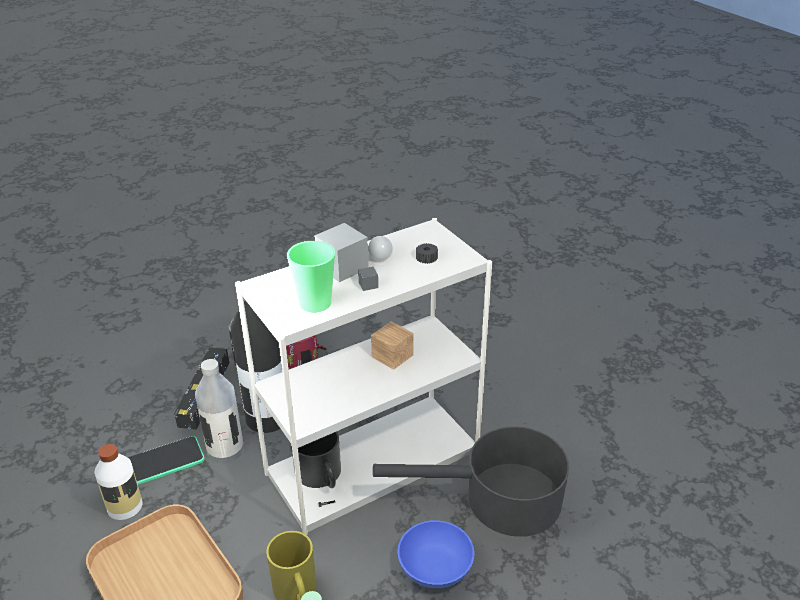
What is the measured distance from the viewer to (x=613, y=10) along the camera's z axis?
377.0 centimetres

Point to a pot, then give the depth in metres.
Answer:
[507,474], 1.500 metres

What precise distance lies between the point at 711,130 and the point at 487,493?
6.015ft

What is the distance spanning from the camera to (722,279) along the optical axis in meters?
2.008

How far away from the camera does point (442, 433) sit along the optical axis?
1.568 m

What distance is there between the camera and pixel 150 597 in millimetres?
1301

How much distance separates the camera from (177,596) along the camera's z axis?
4.271 feet

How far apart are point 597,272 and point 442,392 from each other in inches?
23.36

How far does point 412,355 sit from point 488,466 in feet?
0.864

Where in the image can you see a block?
(392, 345)

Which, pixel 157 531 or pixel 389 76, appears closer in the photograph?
pixel 157 531

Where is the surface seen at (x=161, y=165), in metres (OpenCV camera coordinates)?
(-0.737, -0.416, 2.534)

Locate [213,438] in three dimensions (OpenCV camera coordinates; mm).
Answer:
(-340, 253, 1497)

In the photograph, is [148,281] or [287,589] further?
[148,281]

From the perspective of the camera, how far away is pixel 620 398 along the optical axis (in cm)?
166.8

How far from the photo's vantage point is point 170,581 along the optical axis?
4.345 feet

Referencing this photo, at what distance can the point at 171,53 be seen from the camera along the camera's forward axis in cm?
335.4

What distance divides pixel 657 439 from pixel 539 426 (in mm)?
224

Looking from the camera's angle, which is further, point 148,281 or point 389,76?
point 389,76
